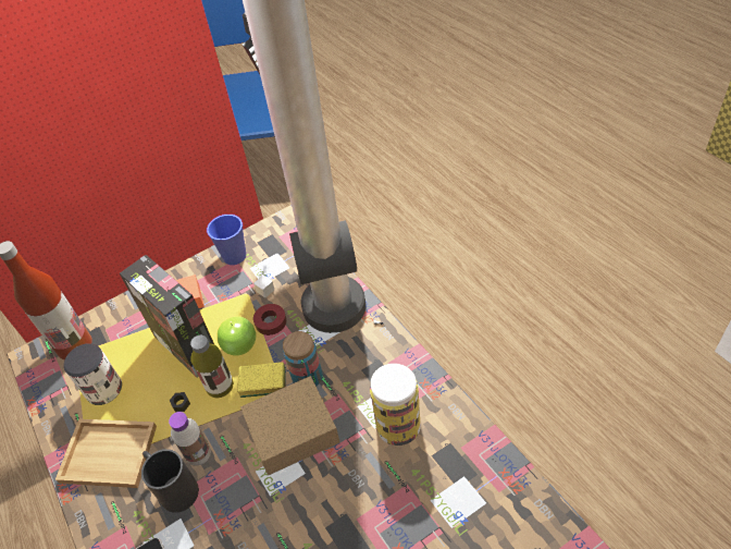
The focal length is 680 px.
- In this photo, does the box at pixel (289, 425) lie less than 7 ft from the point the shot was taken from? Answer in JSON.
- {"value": true}
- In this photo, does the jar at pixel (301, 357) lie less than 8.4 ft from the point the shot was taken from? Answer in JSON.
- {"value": true}
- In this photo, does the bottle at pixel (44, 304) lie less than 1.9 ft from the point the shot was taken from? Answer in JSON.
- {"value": false}
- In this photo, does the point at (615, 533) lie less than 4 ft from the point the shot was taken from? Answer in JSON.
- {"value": false}
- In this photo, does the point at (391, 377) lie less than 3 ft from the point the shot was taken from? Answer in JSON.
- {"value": false}
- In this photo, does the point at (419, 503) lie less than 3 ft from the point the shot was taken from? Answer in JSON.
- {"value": false}
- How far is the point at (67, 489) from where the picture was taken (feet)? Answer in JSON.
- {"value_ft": 3.9}
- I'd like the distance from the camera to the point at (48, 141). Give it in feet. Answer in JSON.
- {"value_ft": 4.8}
